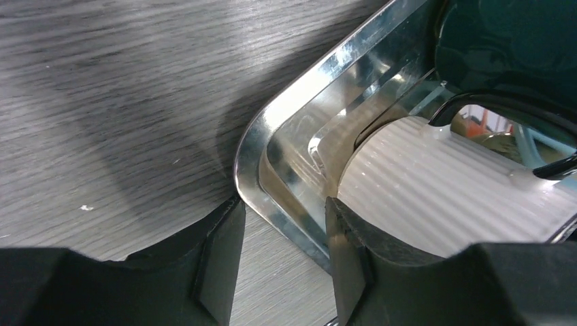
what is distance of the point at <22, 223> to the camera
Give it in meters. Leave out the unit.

0.099

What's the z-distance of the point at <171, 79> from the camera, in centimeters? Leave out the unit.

10.0

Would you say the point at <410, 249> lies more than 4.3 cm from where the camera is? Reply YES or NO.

YES

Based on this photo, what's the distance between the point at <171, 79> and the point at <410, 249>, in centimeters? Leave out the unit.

9.2

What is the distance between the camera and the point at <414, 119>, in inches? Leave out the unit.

6.5

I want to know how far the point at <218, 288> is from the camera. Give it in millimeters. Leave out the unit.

95

